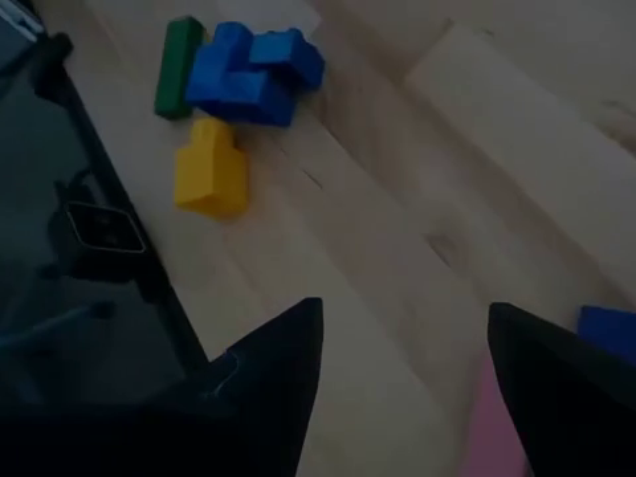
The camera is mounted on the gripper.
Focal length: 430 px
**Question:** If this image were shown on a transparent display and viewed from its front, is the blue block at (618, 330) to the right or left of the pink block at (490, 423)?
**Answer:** Right.

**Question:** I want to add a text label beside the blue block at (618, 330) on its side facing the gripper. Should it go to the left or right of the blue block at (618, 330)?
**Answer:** Left.

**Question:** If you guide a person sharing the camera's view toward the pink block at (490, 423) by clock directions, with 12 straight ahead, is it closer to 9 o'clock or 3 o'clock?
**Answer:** 3 o'clock.

